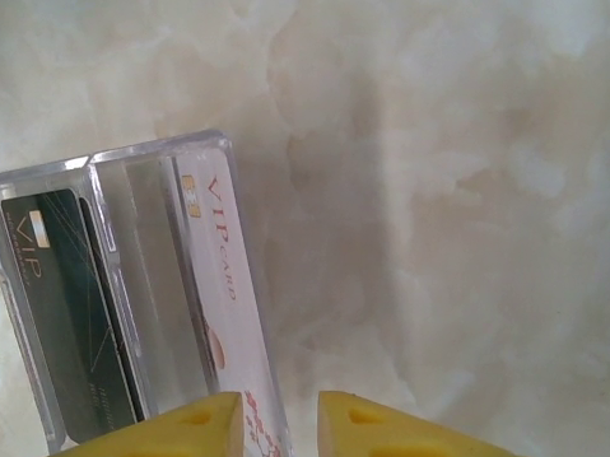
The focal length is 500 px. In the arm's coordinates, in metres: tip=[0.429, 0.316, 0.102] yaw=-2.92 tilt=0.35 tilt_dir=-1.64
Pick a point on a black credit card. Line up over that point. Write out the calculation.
Black credit card: at (56, 253)
Where the gripper would land: (269, 360)
Error right in the picture ≈ -0.055 m
Error up in the picture ≈ 0.023 m
Picture right, in the arm's axes = (cos(yaw), sin(yaw)) = (cos(-2.92), sin(-2.92)) = (-0.976, -0.220)
Picture up, in the arm's axes = (-sin(yaw), cos(yaw)) = (0.220, -0.976)
Move = error right × picture right + error up × picture up = -0.055 × (-0.976, -0.220) + 0.023 × (0.220, -0.976) = (0.059, -0.010) m
Target = tip + move = (0.429, 0.316) + (0.059, -0.010) = (0.488, 0.306) m
Length of the move = √(0.059² + (-0.010)²) = 0.060 m
Lined up to begin with (within 0.02 m)? 0.060 ≥ 0.02, so no
